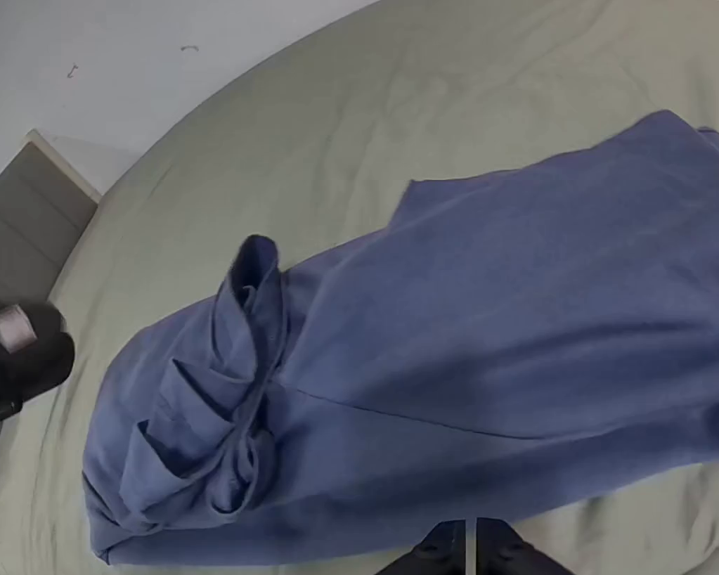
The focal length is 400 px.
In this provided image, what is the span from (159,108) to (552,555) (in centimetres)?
136.6

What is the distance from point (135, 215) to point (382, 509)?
69.1 centimetres

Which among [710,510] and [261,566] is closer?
[710,510]

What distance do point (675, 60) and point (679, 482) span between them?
34.4 centimetres

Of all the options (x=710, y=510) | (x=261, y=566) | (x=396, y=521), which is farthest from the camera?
(x=261, y=566)

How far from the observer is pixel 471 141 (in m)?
0.272

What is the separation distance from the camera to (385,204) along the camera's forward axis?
27.0 centimetres

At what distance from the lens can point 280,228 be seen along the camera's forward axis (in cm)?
32.4

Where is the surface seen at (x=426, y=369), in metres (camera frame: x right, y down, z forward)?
(0.027, 0.034, 0.160)

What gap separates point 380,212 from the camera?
26.8cm

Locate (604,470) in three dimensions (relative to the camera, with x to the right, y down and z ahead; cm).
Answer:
(8.6, 6.4, 11.2)

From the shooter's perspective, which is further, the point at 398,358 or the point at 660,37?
the point at 660,37

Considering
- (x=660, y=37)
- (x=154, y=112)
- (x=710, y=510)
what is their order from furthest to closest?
1. (x=154, y=112)
2. (x=660, y=37)
3. (x=710, y=510)

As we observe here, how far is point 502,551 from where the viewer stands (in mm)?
71

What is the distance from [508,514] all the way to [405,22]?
70.6 centimetres

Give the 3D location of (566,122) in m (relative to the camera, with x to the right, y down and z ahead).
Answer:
(0.134, -0.121, 0.239)

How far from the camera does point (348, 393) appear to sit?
17.1cm

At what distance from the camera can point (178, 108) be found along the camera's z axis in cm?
109.7

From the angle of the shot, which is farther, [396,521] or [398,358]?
[398,358]

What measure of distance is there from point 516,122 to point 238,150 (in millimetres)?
382

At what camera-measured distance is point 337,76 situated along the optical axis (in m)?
0.525

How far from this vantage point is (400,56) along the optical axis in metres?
0.464

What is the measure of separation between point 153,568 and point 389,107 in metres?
0.418
